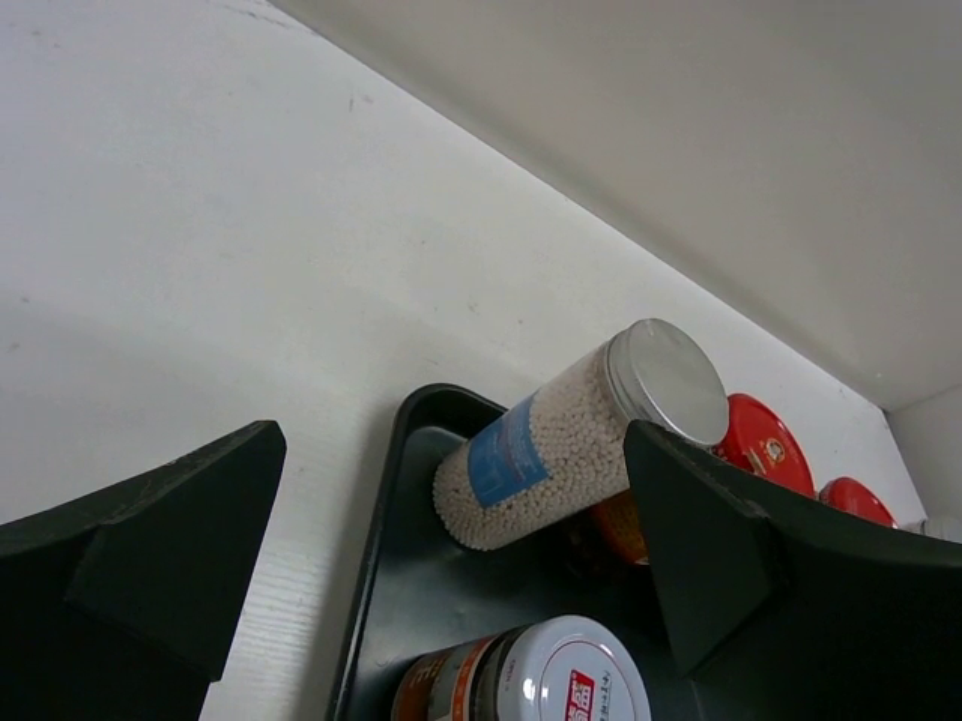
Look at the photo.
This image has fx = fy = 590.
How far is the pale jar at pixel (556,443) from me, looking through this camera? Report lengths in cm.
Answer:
approx. 24.8 cm
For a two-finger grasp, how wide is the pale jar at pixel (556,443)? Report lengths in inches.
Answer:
approx. 2.2 in
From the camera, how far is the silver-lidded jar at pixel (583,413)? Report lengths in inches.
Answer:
approx. 9.3 in
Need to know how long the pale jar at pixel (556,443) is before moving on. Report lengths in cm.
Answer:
approx. 15.5 cm
